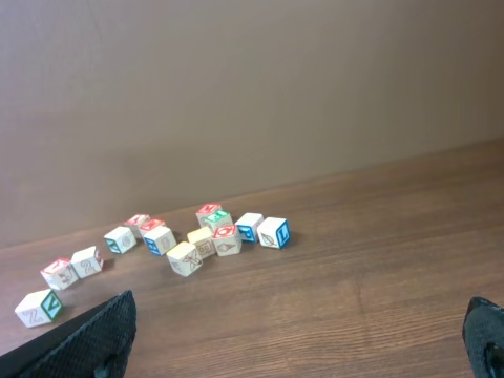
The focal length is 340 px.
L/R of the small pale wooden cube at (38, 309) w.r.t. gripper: left
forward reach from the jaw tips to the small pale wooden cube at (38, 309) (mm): 228
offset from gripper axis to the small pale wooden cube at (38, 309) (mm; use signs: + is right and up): [-310, -224]
